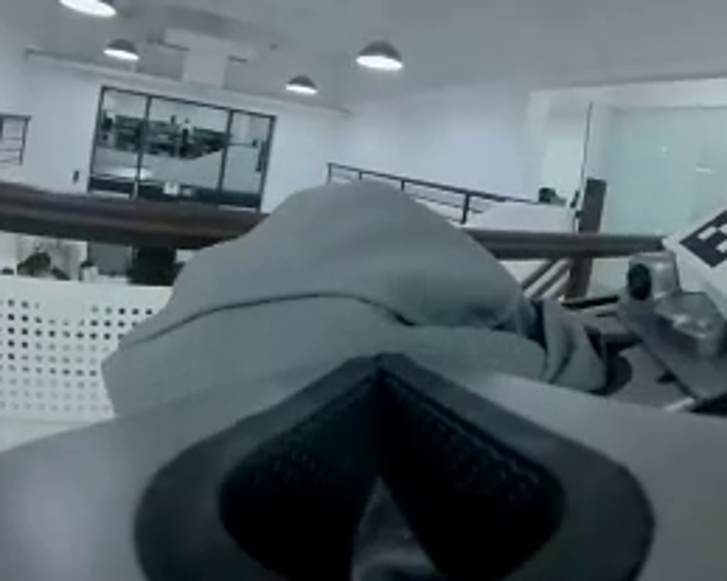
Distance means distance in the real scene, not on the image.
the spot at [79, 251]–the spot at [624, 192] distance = 8.66 meters
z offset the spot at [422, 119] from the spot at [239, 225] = 4.87 meters
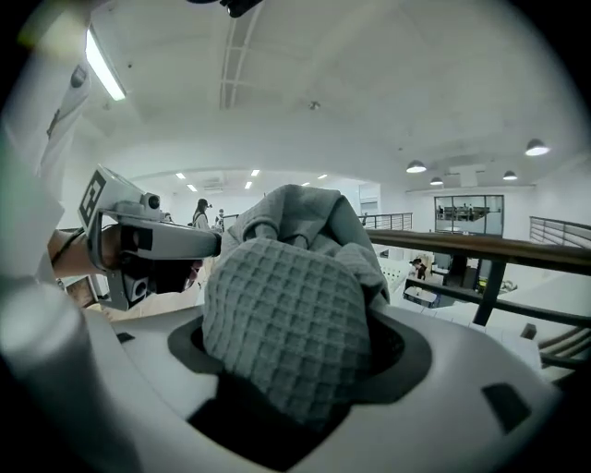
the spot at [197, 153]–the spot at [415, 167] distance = 4.72 meters
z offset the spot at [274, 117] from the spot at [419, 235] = 1.90 meters
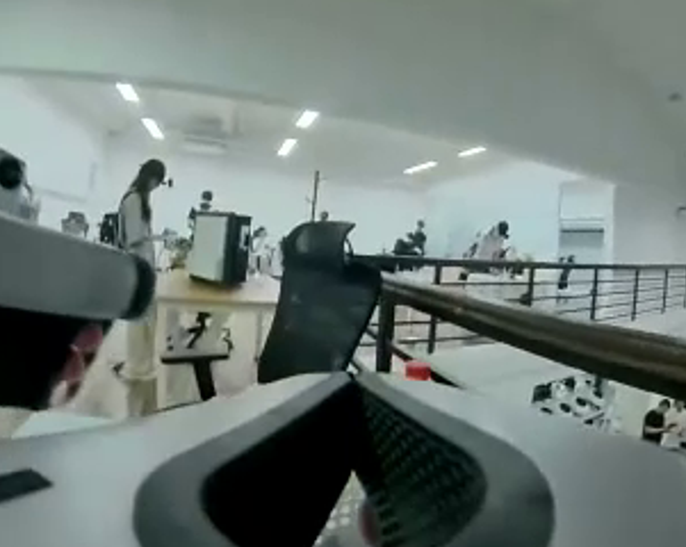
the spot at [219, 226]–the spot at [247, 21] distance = 1.63 meters
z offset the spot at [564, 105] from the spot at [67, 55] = 1.25 meters
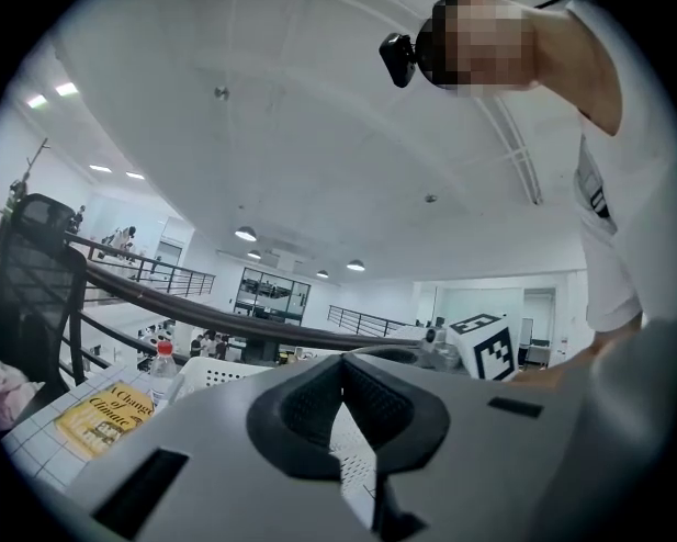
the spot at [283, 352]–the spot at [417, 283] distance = 7.00 meters
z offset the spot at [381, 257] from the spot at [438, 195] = 2.52 meters
